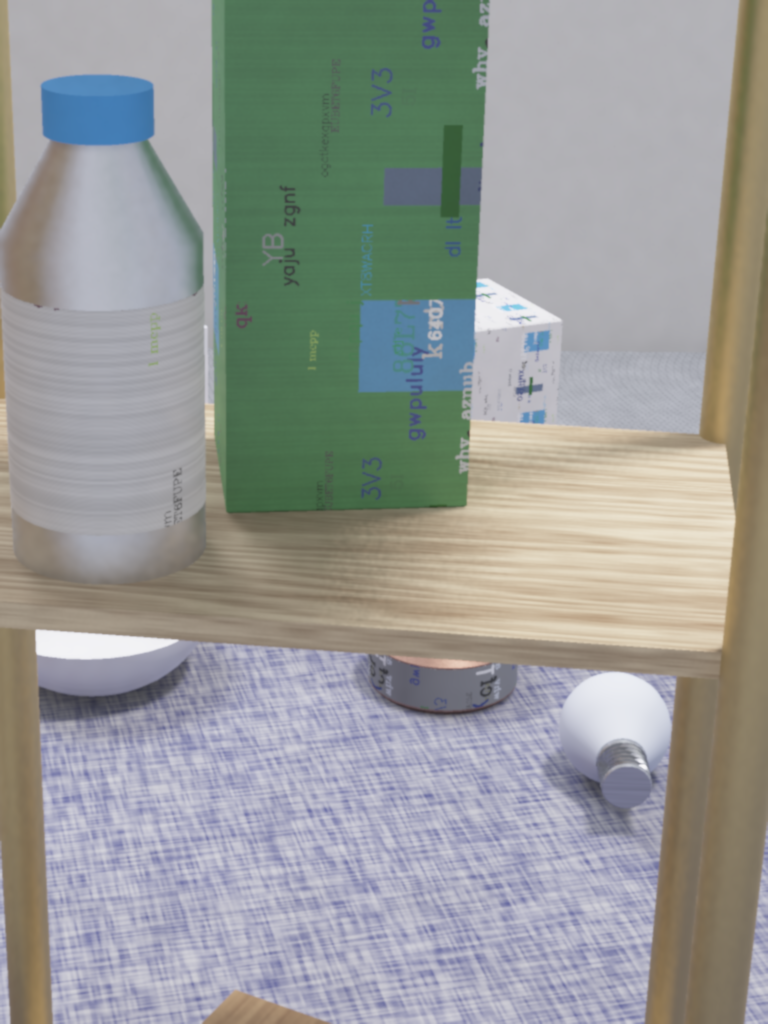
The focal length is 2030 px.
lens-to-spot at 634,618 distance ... 559 mm.
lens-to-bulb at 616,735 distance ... 1019 mm.
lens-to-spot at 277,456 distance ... 613 mm.
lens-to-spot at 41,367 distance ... 548 mm.
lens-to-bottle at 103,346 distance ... 542 mm.
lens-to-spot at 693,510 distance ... 631 mm.
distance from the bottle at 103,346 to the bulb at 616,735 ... 537 mm.
